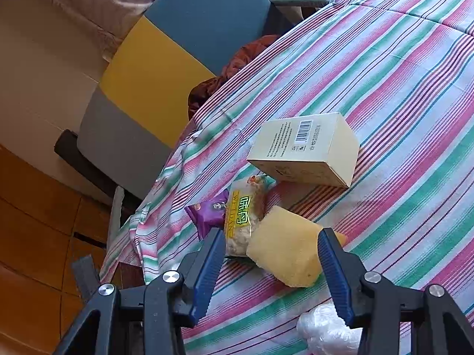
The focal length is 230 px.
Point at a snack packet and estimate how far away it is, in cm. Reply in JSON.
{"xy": [246, 206], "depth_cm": 24.5}
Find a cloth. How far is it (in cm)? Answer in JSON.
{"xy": [206, 89], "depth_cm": 62.0}
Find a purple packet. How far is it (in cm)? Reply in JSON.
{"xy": [206, 214], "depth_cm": 27.4}
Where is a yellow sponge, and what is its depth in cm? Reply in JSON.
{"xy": [283, 245], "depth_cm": 18.1}
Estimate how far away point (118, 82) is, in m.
0.770
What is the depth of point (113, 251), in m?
0.567
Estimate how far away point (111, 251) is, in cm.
56.9
